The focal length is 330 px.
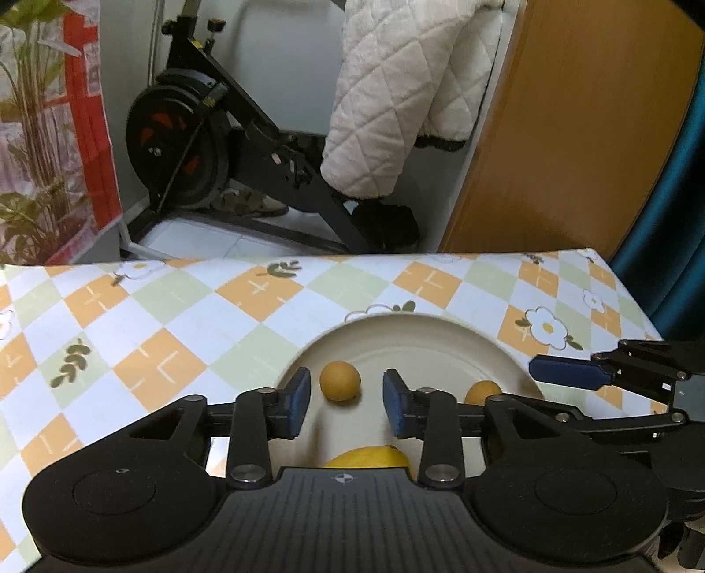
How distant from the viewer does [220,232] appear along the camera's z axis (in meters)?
1.09

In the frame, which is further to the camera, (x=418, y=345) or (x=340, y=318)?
(x=340, y=318)

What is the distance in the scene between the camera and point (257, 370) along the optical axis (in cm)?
22.1

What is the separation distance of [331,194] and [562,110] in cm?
65.9

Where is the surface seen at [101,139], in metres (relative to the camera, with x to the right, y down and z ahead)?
(-0.627, -0.408, 0.600)

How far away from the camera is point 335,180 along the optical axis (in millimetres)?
629

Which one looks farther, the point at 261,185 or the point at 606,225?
the point at 261,185

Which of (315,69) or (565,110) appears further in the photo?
(315,69)

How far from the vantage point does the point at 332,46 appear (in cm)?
82.6

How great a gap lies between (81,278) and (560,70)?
62.9 cm

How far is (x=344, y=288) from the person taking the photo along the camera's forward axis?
0.952 ft

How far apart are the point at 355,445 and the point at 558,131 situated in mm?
481

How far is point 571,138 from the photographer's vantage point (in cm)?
35.7

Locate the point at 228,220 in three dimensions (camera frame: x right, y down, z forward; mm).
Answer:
(-416, -280, 1110)

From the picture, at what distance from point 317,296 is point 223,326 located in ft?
0.27

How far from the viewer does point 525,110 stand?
0.36m

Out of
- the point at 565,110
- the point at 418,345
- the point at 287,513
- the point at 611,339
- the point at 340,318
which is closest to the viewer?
the point at 287,513

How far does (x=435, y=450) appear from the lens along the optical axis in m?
0.07

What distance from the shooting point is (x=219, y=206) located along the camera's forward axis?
1.12 m

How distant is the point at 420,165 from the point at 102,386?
107.3 cm

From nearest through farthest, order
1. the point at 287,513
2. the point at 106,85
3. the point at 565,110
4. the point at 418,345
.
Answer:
the point at 287,513
the point at 418,345
the point at 565,110
the point at 106,85

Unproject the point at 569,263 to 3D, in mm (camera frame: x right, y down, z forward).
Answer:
(324, -51, 395)

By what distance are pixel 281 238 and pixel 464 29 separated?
33.35 inches
